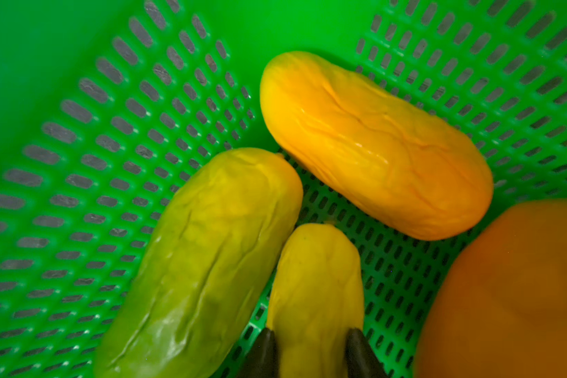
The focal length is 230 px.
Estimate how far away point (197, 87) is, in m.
0.103
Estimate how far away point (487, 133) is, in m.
0.112
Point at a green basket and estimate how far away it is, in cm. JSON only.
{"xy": [104, 107], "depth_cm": 7.7}
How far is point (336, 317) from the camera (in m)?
0.080
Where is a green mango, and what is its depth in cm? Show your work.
Location: (196, 271)
Opposite edges: (145, 252), (255, 305)
Size in the image = sqrt((255 - 145)^2 + (305 - 252)^2) = 122 px
Real size: about 4.6 cm
Distance from the camera = focal length * real size / size in the image = 230 * 4.6 / 122 = 8.7 cm
